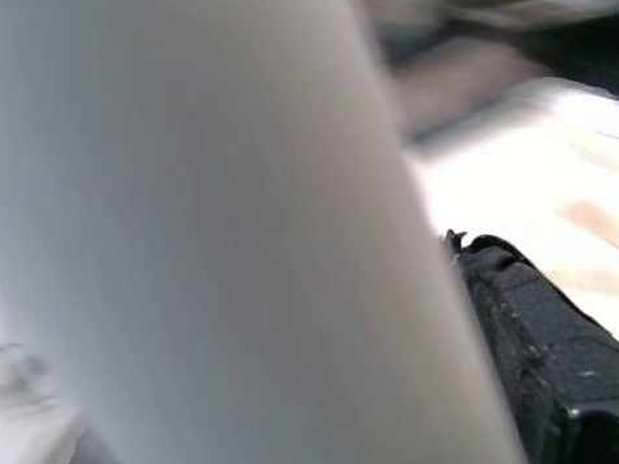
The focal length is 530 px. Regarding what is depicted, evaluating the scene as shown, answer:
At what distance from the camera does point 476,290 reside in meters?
0.077

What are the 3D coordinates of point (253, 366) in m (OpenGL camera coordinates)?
(-0.006, -0.014, -0.054)

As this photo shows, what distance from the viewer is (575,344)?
2.49 inches

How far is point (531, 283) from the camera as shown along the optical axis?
7.7 cm

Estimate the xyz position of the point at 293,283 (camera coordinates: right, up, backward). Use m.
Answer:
(-0.002, -0.005, -0.049)

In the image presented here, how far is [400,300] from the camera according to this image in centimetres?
5.4

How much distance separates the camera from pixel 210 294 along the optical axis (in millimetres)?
48

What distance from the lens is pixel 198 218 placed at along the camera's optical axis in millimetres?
44

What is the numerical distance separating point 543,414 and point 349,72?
4.3 centimetres

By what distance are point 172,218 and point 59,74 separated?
0.014 m

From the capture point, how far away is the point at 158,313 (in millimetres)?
51

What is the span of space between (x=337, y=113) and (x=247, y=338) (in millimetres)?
23

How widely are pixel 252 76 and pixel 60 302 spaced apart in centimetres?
2.9

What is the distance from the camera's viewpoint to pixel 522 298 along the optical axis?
0.071 m

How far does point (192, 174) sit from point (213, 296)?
0.039 feet

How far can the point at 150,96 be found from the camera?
0.041 metres

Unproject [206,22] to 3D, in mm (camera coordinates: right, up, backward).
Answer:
(-8, 16, -40)
